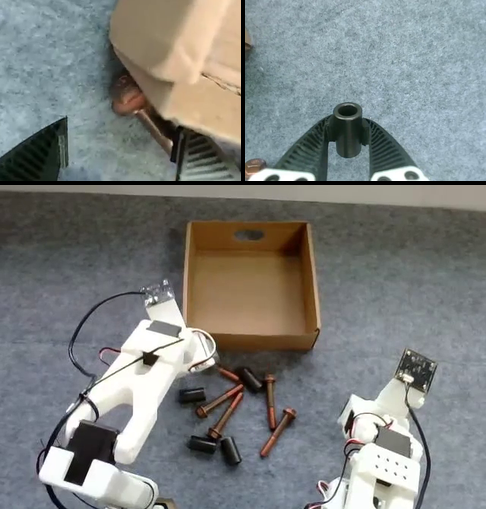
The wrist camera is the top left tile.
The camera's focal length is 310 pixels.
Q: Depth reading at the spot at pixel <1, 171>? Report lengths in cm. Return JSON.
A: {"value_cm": 9.3}
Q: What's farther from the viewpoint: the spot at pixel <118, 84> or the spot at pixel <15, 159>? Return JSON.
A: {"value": "spot at pixel <118, 84>"}
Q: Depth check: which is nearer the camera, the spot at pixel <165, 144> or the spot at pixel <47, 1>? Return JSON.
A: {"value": "spot at pixel <47, 1>"}
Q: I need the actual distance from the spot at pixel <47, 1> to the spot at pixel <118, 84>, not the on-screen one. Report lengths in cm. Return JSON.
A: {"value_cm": 4.3}
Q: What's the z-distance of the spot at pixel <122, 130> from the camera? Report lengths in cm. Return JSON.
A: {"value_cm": 13.6}
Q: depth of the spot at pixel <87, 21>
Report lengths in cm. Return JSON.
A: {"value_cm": 11.9}
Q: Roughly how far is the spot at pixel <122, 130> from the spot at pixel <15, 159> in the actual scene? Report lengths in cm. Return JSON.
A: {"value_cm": 5.1}
